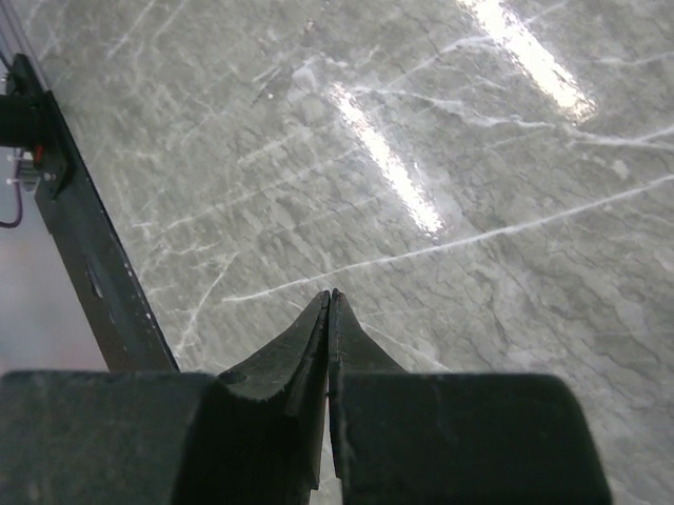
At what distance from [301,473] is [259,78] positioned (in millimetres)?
300

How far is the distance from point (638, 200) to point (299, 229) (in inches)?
8.03

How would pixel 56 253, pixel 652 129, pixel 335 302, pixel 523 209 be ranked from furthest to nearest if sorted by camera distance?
pixel 56 253 > pixel 523 209 > pixel 652 129 > pixel 335 302

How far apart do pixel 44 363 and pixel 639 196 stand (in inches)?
28.28

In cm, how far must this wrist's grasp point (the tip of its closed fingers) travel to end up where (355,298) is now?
13.3

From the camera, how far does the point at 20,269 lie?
1.999ft

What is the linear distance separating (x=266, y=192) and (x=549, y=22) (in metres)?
0.209

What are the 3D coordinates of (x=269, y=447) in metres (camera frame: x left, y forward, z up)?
(0.010, 0.054, -0.026)

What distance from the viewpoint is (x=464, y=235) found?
0.772ft

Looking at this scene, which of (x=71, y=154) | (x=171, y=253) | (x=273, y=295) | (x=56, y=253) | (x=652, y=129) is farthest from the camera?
(x=56, y=253)

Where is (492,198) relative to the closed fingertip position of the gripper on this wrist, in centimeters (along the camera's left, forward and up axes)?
(-8.5, 7.5, 4.7)

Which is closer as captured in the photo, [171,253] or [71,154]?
[171,253]

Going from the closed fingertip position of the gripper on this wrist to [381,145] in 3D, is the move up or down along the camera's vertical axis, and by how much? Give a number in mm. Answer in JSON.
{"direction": "up", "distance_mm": 84}

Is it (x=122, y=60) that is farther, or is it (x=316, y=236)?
(x=122, y=60)

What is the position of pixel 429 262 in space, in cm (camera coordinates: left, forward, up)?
(-5.0, 24.9, -0.7)

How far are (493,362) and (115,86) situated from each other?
0.445m

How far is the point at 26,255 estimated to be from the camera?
0.589 meters

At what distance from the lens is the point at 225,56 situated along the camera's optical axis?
33.1cm

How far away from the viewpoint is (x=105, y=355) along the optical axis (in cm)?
48.3

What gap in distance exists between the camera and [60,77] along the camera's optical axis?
496 millimetres

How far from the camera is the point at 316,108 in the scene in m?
0.285

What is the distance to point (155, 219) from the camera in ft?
1.337

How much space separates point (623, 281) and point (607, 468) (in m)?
0.095

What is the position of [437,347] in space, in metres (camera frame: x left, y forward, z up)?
(-0.056, 0.251, -0.059)

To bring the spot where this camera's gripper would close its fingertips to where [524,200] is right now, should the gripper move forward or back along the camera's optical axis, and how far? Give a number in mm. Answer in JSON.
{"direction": "forward", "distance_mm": 66}

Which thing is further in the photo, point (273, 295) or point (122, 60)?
point (122, 60)

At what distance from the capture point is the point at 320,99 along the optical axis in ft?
0.926
